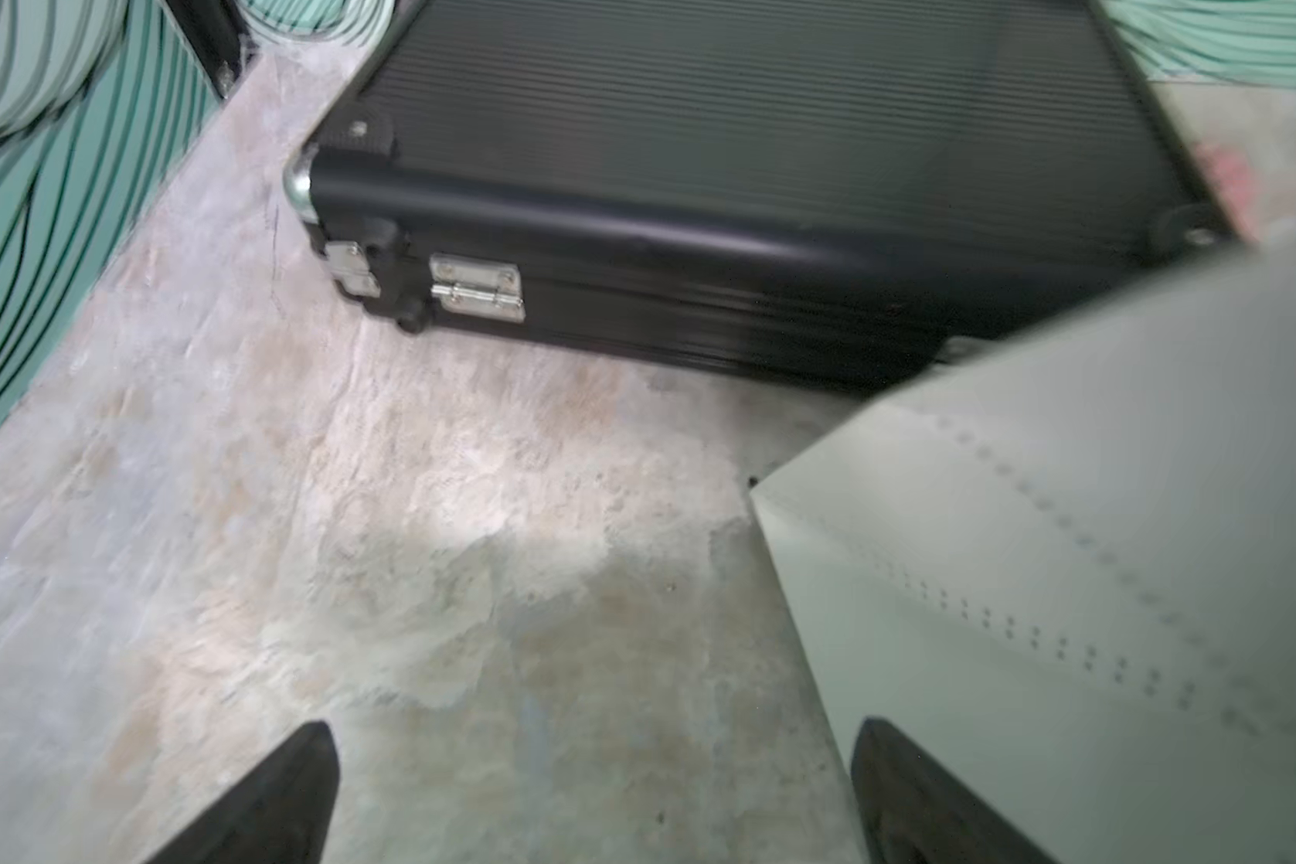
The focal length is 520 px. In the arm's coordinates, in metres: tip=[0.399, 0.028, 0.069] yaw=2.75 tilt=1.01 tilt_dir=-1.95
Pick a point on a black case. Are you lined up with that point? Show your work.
Black case: pixel (743, 130)
Where the gripper would land if it went straight down: (596, 749)
Offset right in the image ≈ 0.051 m
Offset up in the image ≈ 0.169 m
Image right, in the arm's axes = (cos(yaw), sin(yaw)) = (cos(2.75), sin(2.75)) = (-0.924, 0.382)
Image up, in the arm's axes = (-sin(yaw), cos(yaw)) = (-0.382, -0.924)
Move = offset right × image right + offset up × image up = 0.051 × (-0.924, 0.382) + 0.169 × (-0.382, -0.924) = (-0.112, -0.137) m
Goal = tip + move = (0.399, 0.028) + (-0.112, -0.137) = (0.287, -0.109) m
Distance to move = √((-0.112)² + (-0.137)²) = 0.177 m
Lined up (within 0.02 m)? 0.177 ≥ 0.02, so no
